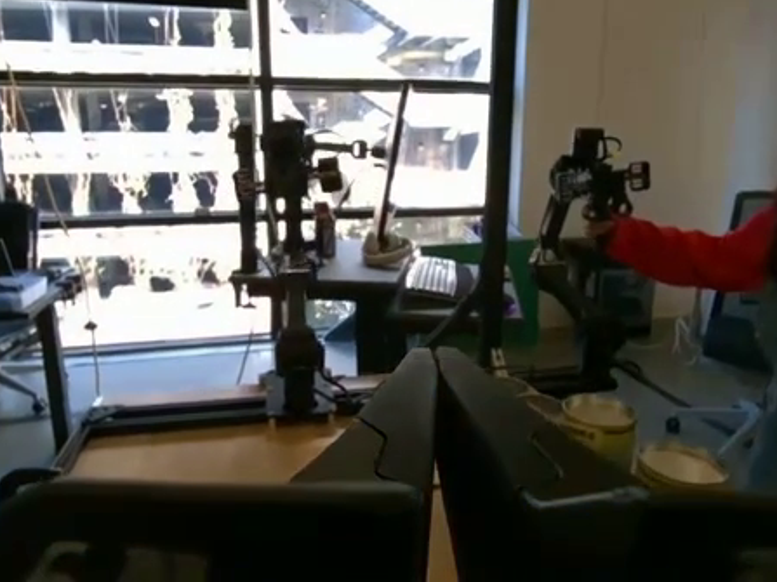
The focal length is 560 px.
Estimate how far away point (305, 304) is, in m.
1.049
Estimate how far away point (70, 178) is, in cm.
328.1
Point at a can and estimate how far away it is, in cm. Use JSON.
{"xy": [677, 468], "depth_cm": 43.9}
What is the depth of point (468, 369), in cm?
9.4
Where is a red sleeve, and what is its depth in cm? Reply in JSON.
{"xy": [684, 257], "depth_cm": 83.0}
